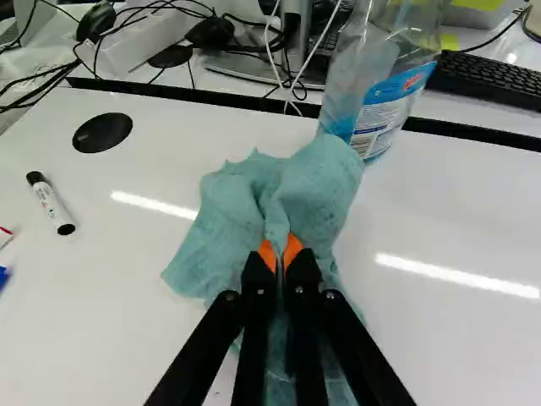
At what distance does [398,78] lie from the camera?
0.163 metres

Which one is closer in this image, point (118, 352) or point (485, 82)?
point (118, 352)

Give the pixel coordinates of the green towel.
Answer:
(229, 212)

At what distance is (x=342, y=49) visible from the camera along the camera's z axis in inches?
6.60

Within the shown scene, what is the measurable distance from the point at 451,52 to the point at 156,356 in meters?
0.602

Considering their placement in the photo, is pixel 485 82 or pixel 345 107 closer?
pixel 345 107

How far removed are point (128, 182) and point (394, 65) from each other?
307 mm

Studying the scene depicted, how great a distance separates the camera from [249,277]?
0.115 metres

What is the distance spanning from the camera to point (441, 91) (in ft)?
1.077

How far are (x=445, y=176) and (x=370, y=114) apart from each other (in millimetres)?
150

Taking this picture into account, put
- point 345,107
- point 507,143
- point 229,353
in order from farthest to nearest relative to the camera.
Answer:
point 507,143 > point 345,107 > point 229,353

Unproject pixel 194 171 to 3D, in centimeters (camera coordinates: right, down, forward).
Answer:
(-10.6, -5.1, 26.0)

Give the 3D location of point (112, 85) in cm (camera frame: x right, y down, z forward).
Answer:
(-30.0, -22.9, 36.0)

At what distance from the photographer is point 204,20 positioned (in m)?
0.378

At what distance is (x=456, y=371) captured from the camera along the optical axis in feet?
0.507

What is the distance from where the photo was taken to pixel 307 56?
0.326 metres

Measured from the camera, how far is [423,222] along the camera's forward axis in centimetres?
22.3

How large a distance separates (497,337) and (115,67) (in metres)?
0.623
